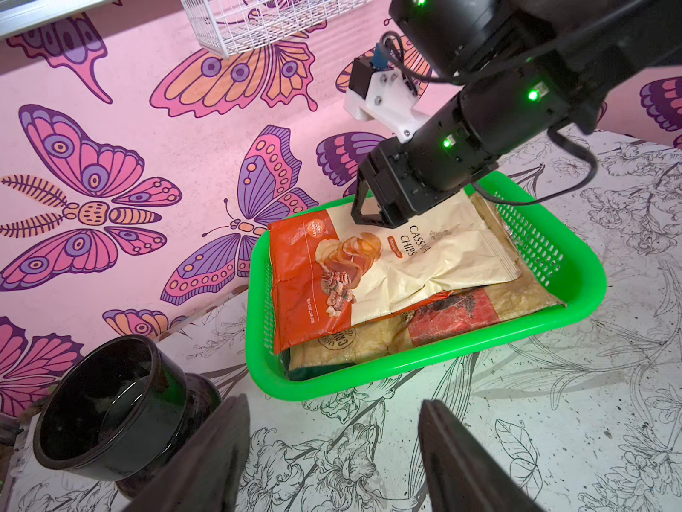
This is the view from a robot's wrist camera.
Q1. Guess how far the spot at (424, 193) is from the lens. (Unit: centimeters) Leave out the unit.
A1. 23.3

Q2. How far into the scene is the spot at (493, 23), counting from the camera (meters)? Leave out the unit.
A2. 0.142

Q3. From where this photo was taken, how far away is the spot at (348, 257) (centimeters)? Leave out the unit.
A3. 35.7

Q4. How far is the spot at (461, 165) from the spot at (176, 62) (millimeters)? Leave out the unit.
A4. 351

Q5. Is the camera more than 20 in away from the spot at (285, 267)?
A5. No

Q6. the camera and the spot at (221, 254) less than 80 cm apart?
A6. Yes

